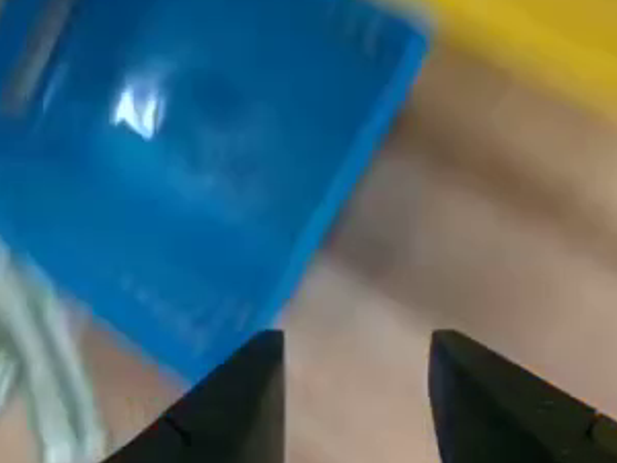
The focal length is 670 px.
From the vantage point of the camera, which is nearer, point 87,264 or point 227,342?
point 227,342

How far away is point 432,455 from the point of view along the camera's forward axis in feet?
0.700

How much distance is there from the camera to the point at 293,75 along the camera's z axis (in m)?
0.223

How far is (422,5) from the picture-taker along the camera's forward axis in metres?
0.156

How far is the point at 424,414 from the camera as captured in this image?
0.214 metres

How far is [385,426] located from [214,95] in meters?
0.127

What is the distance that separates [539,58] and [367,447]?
13.4 cm

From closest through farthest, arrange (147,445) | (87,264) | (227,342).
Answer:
(147,445) → (227,342) → (87,264)

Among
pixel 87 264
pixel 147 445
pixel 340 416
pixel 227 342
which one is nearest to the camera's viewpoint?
pixel 147 445

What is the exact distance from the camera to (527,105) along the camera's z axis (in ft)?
0.666

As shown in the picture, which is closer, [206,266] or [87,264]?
[87,264]

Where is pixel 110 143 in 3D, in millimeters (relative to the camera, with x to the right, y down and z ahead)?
(-74, -33, 247)

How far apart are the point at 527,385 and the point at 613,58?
143 millimetres

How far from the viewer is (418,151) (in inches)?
8.44

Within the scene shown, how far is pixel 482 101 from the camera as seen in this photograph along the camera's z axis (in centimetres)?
20.8

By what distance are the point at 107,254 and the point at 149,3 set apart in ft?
0.308

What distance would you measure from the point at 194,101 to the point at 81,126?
0.049 m

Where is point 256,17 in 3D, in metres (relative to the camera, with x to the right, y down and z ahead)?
(-0.018, -0.073, 0.227)

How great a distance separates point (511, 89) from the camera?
0.671 feet

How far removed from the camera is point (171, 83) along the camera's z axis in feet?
0.781

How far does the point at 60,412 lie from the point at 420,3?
0.669 feet

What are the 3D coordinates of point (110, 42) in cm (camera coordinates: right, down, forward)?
(-7.4, -7.0, 24.6)
